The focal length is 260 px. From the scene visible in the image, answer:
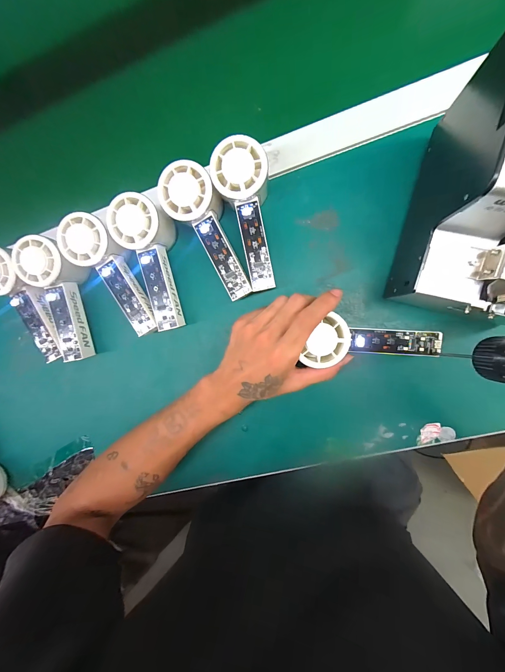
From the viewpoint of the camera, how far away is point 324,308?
0.232m

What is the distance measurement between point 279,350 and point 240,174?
18.0 centimetres

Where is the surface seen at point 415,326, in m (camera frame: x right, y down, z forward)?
(0.182, -0.010, 0.291)

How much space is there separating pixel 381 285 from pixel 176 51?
659 mm

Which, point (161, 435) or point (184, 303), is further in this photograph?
point (184, 303)

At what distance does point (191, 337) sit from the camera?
33.8 cm

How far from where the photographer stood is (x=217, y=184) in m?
0.264

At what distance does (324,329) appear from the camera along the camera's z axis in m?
0.253

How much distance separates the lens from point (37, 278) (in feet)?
0.982

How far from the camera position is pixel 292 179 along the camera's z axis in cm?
30.5

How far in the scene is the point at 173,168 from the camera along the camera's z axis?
26.7cm

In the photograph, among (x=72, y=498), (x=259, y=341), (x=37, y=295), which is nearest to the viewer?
(x=259, y=341)

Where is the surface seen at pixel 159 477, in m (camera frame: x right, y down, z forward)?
(-0.108, 0.164, 0.301)

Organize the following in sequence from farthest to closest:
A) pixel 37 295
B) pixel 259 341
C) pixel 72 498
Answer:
pixel 37 295 → pixel 72 498 → pixel 259 341

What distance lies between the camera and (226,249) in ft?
0.945

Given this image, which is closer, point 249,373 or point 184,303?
point 249,373

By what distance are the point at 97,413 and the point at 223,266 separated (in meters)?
0.272

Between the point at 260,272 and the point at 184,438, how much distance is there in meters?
0.202

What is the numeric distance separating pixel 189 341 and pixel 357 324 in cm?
20.9

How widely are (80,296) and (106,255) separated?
0.280 feet

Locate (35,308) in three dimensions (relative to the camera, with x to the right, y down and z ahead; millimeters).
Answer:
(-270, -34, 325)

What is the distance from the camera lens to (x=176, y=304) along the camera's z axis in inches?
12.37
